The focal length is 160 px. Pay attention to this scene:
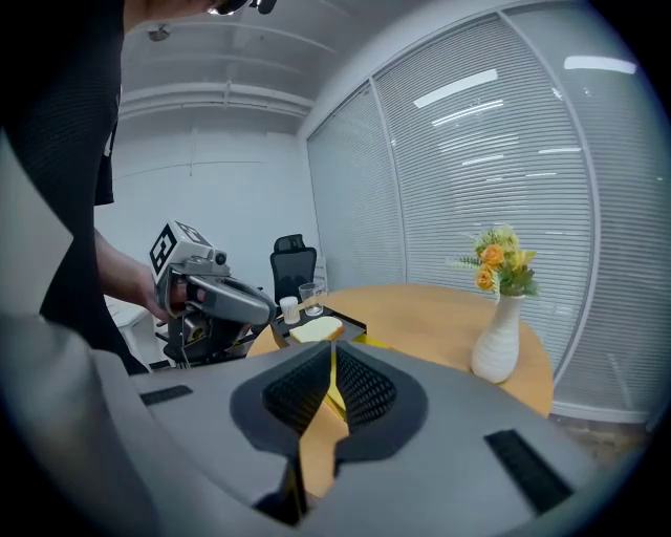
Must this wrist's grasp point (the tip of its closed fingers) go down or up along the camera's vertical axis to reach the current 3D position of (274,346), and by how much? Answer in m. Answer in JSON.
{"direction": "down", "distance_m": 0.222}

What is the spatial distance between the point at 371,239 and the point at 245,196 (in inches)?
56.44

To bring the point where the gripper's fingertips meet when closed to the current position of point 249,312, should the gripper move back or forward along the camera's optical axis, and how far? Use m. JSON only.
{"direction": "forward", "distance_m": 0.037}

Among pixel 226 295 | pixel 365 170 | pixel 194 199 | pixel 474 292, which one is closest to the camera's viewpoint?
pixel 226 295

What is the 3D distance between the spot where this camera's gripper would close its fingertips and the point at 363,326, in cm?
36.2

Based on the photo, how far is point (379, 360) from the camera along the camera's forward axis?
0.07 m

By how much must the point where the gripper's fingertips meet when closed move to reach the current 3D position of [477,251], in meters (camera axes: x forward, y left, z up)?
(0.157, -0.299, 0.082)

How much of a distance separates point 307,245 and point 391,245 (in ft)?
3.65

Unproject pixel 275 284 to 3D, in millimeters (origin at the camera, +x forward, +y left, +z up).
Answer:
(1561, 631, -201)

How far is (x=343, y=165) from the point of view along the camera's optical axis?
1322mm

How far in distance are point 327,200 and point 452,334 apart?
1.57 m

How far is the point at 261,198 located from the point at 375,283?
152.8 cm

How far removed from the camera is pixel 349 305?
747 mm

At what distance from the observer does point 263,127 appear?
1.55 m

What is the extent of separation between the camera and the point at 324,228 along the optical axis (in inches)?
69.52

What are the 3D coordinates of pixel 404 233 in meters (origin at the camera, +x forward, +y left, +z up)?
(1.006, -0.453, 0.214)

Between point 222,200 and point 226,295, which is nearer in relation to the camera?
point 226,295

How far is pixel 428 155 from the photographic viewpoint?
29.52 inches

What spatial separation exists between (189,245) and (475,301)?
3.073 feet

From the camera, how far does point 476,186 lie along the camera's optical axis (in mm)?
596

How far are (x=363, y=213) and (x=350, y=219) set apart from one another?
0.533ft

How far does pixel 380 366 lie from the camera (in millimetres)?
70

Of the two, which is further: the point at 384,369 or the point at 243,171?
the point at 243,171

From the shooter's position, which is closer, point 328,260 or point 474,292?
point 474,292

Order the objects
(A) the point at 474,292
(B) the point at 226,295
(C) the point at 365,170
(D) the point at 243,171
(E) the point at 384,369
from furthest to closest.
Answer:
(D) the point at 243,171, (C) the point at 365,170, (A) the point at 474,292, (B) the point at 226,295, (E) the point at 384,369

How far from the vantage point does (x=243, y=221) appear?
1553mm

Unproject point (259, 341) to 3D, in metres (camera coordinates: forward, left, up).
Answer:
(0.512, 0.281, -0.278)
